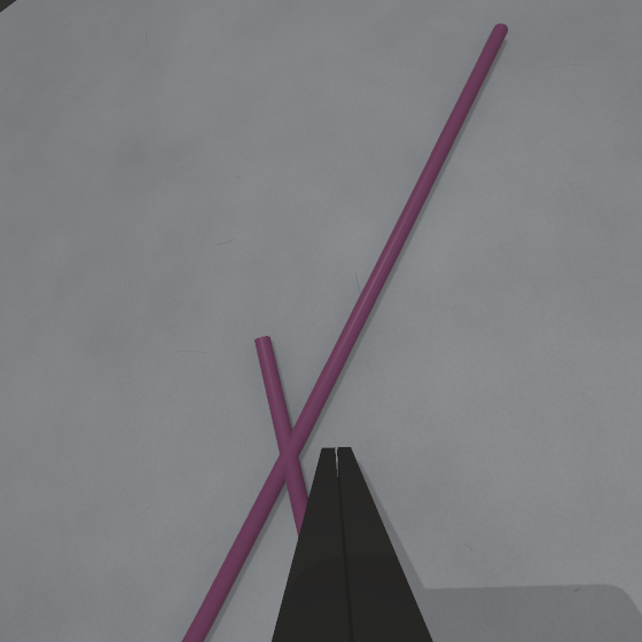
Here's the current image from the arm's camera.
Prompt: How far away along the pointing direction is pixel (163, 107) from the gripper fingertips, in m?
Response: About 0.081 metres

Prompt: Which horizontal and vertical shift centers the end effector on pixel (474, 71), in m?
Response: 0.047 metres right, 0.115 metres up

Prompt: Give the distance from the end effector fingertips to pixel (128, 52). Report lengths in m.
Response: About 0.196 metres

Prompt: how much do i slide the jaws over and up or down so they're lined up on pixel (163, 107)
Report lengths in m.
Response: 0.069 metres left, 0.113 metres up

